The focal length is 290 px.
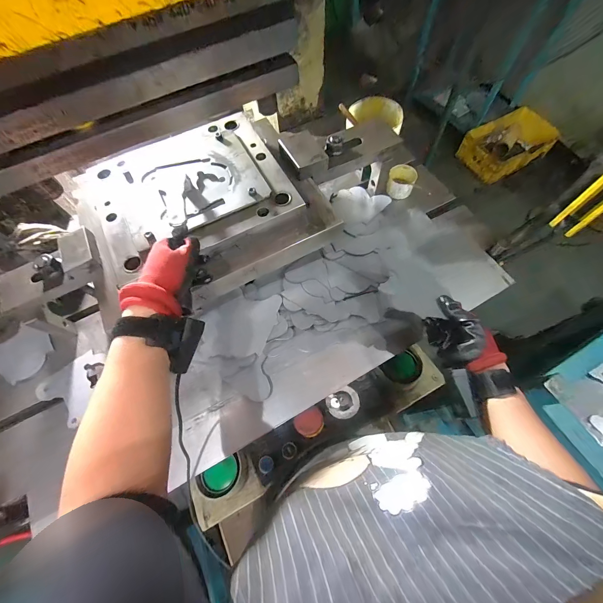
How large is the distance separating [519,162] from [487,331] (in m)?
2.176

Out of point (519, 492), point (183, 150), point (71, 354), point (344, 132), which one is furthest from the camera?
point (344, 132)

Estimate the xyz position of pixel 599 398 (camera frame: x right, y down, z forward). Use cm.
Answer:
(74.4, 24.3, 72.3)

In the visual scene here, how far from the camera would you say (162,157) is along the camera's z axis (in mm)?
543

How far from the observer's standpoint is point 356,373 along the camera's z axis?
0.576 metres

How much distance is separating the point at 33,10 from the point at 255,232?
350 mm

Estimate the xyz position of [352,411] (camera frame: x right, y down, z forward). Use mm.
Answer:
(105, 228, 600)

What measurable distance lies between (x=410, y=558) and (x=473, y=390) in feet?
0.940

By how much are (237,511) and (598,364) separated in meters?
0.954

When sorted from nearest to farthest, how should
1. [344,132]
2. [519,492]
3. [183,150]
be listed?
[519,492] < [183,150] < [344,132]

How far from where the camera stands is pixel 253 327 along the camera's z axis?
54.8 centimetres

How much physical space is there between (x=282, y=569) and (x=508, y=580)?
0.467 ft

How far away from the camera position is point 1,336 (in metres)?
0.648

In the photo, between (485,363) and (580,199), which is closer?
(485,363)

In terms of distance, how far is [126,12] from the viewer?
0.149 metres

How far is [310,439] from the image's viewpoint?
57.0 cm

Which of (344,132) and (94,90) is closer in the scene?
(94,90)

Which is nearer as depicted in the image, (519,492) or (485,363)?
(519,492)

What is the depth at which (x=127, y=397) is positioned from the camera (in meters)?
0.276

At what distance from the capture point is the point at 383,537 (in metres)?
0.217

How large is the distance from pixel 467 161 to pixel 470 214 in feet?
5.544

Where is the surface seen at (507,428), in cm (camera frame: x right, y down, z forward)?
(28.2, 17.4, 39.5)

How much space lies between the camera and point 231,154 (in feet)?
1.736
